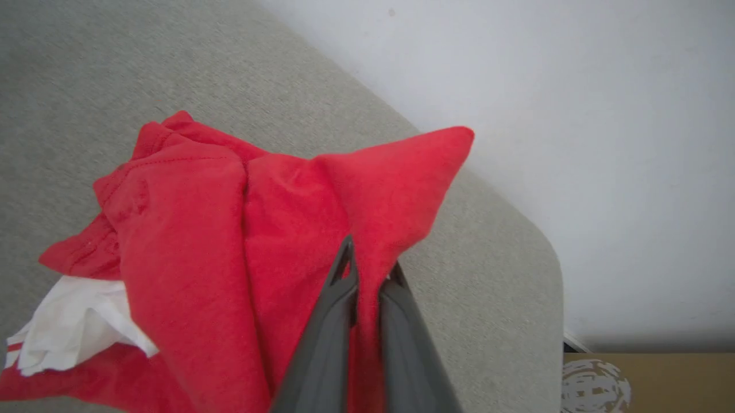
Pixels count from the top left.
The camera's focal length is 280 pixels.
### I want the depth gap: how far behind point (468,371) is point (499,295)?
Just about 5.8 centimetres.

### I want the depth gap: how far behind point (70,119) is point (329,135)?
Just about 10.4 centimetres.

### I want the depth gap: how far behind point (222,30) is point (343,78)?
Just about 5.8 centimetres.

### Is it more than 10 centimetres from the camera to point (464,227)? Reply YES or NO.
YES.

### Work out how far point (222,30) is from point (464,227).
32.5 centimetres or so.

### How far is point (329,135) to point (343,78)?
About 9.6 centimetres.

